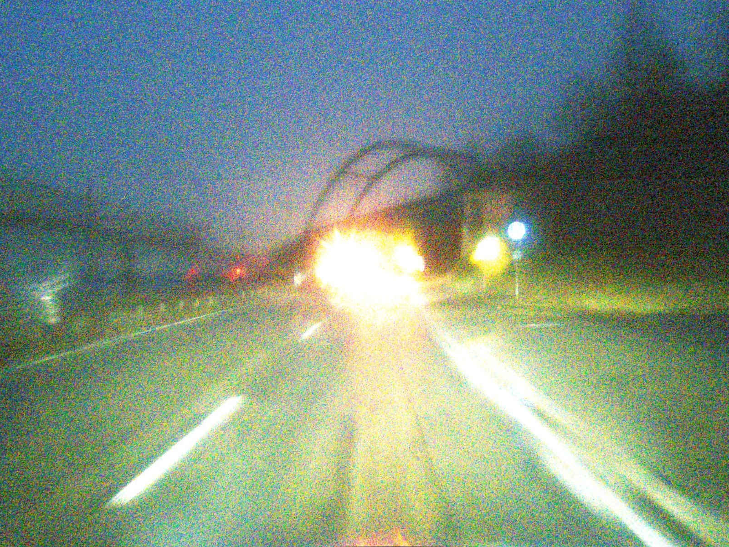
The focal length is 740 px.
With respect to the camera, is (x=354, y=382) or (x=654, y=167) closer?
(x=354, y=382)

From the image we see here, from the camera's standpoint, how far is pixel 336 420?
7.95 metres

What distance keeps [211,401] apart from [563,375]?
4.98 m

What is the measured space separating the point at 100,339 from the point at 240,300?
54.1 feet

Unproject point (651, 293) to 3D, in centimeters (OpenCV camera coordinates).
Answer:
(811, 55, 2053)

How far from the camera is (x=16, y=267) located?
50.4 metres

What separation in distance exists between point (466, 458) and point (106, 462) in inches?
121

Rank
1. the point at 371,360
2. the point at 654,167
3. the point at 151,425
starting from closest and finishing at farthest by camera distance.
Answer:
the point at 151,425 → the point at 371,360 → the point at 654,167

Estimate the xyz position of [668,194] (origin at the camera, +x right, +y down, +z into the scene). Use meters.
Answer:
(10.69, -2.64, 25.55)

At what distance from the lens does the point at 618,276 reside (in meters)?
24.4

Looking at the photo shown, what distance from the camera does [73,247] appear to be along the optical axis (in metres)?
60.5

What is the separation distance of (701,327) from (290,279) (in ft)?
119

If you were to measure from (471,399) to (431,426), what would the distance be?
5.64 feet

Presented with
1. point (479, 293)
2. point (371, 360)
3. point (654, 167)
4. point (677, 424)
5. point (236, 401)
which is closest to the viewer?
point (677, 424)

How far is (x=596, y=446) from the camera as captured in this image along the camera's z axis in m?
6.67

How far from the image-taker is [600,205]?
3316 centimetres

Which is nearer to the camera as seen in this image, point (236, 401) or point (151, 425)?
point (151, 425)

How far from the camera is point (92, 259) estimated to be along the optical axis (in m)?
62.8

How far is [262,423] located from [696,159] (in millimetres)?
23306

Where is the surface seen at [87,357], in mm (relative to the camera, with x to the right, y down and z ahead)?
(-5174, 1486, 13939)

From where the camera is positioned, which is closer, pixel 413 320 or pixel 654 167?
pixel 413 320

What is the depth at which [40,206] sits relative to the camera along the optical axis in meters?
54.0

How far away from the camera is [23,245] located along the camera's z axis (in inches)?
2000
